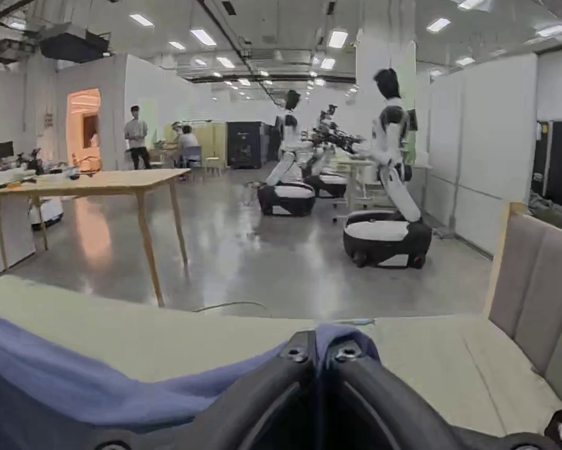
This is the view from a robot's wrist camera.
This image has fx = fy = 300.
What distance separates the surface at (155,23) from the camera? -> 6.673 m, roughly.
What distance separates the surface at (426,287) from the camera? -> 1.883 m, roughly.
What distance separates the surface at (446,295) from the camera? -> 1.743 m, roughly.
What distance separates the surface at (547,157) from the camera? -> 2.721 m, roughly.
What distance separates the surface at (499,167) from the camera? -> 1.991 m, roughly.
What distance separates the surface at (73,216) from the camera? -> 3.835 m, roughly.
